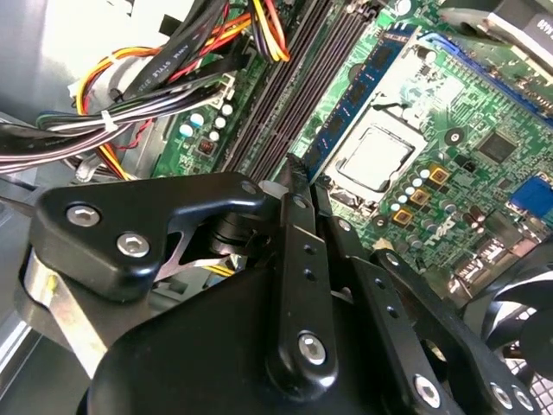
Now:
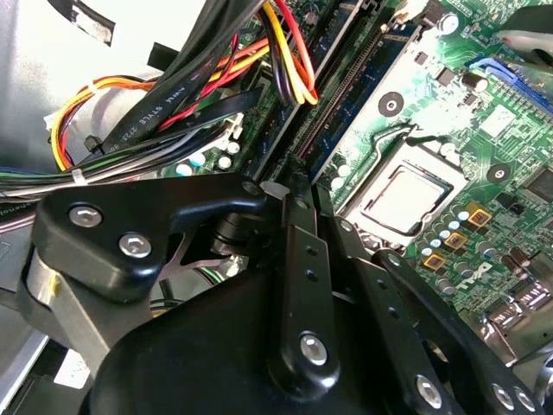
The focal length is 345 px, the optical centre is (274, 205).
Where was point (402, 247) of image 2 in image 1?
[374, 204]
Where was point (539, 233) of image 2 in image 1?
[493, 193]
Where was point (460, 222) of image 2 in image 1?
[424, 180]
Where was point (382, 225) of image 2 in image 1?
[356, 182]
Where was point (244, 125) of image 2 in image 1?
[237, 91]
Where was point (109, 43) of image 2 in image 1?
[130, 14]
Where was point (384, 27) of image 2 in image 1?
[349, 8]
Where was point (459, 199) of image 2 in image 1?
[421, 160]
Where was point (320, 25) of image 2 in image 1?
[298, 6]
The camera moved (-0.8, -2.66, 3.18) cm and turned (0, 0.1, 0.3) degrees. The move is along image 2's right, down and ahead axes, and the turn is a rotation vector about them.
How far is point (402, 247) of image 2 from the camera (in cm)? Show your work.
In image 1: (374, 204)
Lens distortion: small
With the camera's turn undone = (374, 204) rotated by (0, -0.1, -0.3) degrees = (373, 203)
Disparity in y = 203 − 247 = -44 px
Pixels from centre = 203 − 205 = -2 px
Depth = (focal length × move down − pixels from centre × move ahead) ÷ disparity = (345 × (-2.66) − (-2) × 3.18) ÷ (-44) = (-917.7 − (-6.36)) ÷ (-44) = -911.34 ÷ (-44) = 20.7 cm
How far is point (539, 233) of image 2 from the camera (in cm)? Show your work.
In image 1: (493, 193)
Lens distortion: small
With the camera's turn undone = (493, 193) rotated by (0, -0.1, -0.3) degrees = (492, 192)
Disparity in x = 492 − 539 = -47 px
Pixels from centre = 492 − 274 = 218 px
Depth = (focal length × move right − pixels from centre × move ahead) ÷ disparity = (345 × (-0.8) − 218 × 3.18) ÷ (-47) = (-276 − 693.24) ÷ (-47) = -969.24 ÷ (-47) = 20.6 cm
